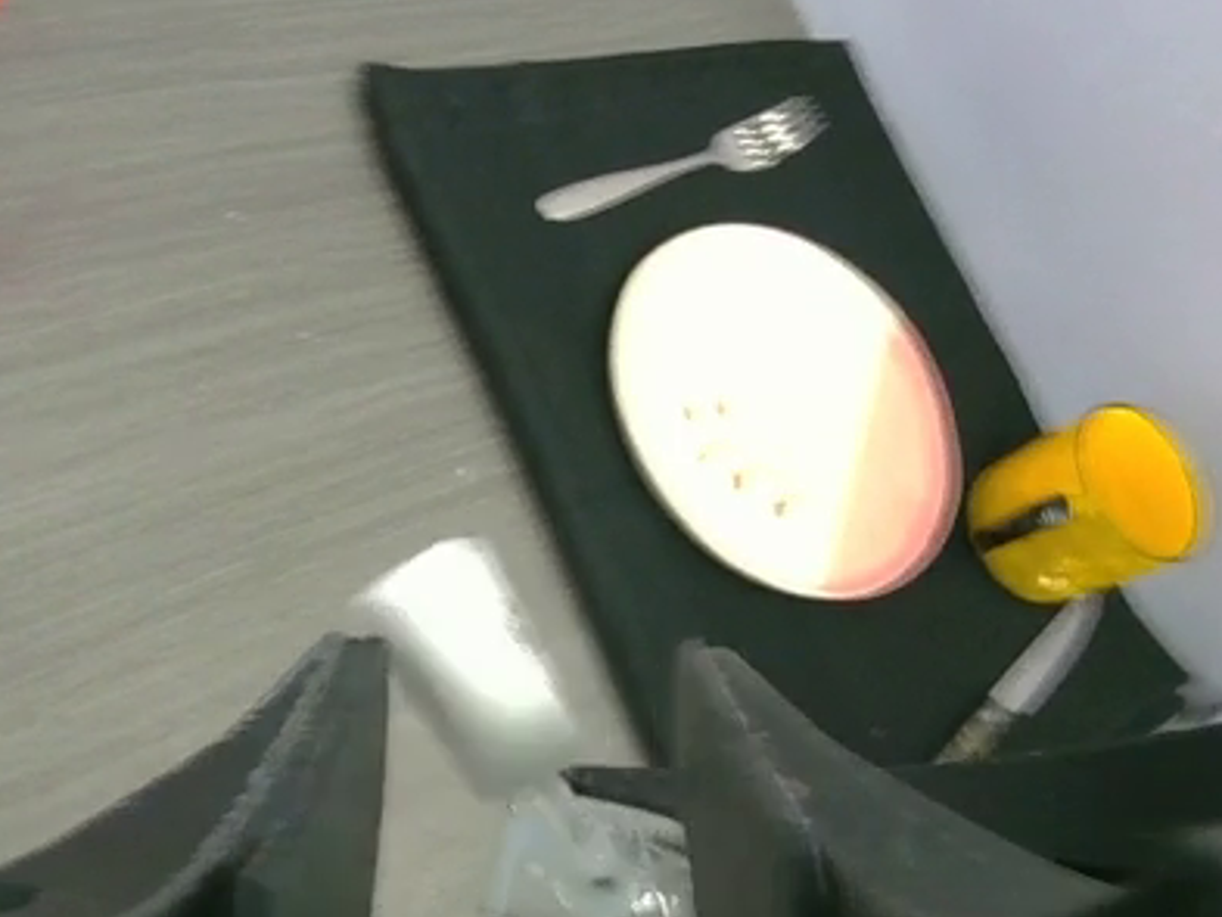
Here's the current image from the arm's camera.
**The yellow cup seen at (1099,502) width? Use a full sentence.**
The breadth of the yellow cup seen at (1099,502) is about 119 millimetres.

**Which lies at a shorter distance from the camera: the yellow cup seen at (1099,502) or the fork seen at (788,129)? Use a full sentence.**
Between the yellow cup seen at (1099,502) and the fork seen at (788,129), the one more in the foreground is the yellow cup.

